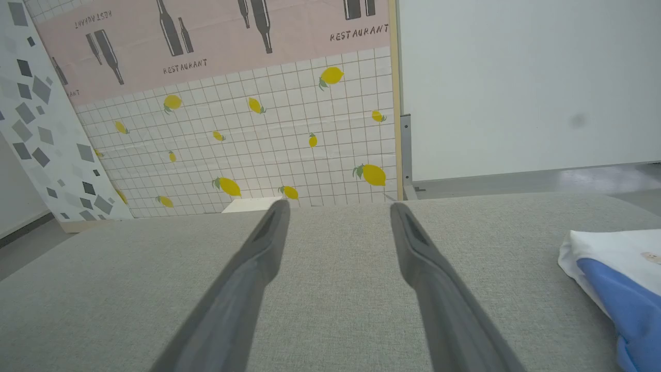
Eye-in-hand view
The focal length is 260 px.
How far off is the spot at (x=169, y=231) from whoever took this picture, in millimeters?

444 millimeters

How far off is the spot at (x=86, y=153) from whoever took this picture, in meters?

1.053 meters

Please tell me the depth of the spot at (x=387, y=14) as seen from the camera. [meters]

0.696 meters

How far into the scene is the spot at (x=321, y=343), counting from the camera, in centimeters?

21.2 centimeters

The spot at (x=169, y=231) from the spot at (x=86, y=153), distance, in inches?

39.5 inches

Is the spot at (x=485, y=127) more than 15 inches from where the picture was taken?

Yes

